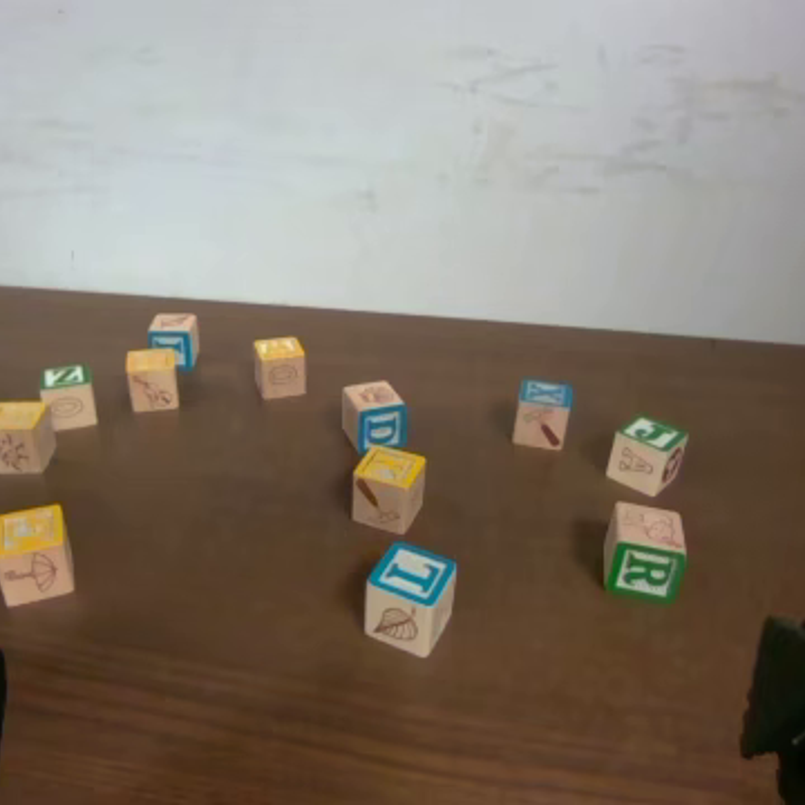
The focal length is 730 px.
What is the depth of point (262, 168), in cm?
58.6
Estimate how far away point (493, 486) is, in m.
0.41
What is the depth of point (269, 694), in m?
0.29
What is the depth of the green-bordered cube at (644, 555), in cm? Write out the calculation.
Real span ≈ 4.3 cm
Edges: (637, 596), (654, 509)
Span in pixels = √((654 − 637)² + (596 − 509)²) = 89 px
Distance = focal length × real span / span in pixels = 730 × 4.3 / 89 = 35.3 cm
